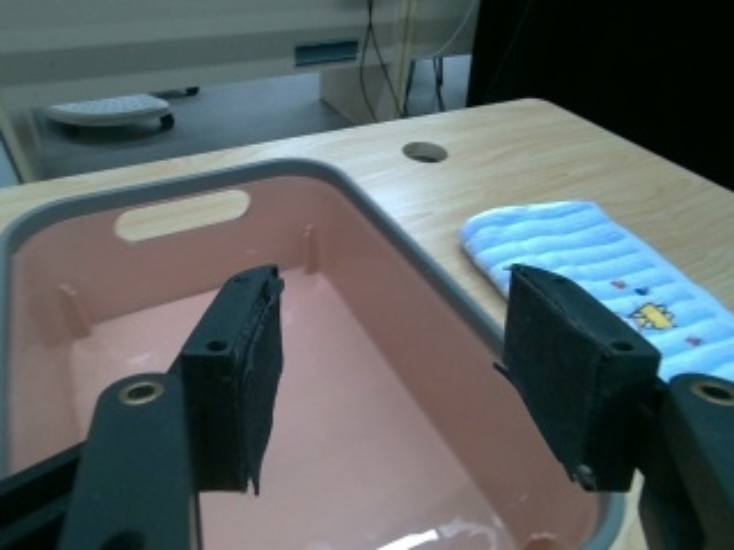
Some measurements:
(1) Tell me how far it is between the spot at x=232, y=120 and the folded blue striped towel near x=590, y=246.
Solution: The distance from the spot at x=232, y=120 to the folded blue striped towel near x=590, y=246 is 172.8 centimeters.
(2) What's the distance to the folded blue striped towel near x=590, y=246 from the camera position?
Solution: The z-distance from the camera to the folded blue striped towel near x=590, y=246 is 39.5 centimeters.
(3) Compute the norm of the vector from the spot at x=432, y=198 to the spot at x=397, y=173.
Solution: The estimated distance from the spot at x=397, y=173 to the spot at x=432, y=198 is 5.3 centimeters.
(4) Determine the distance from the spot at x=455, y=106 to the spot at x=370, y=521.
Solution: The segment joining the spot at x=455, y=106 and the spot at x=370, y=521 has a length of 190.6 centimeters.
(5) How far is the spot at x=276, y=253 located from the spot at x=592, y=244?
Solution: The spot at x=276, y=253 and the spot at x=592, y=244 are 24.6 centimeters apart.
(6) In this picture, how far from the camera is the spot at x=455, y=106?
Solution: The spot at x=455, y=106 sits 194.2 centimeters from the camera.
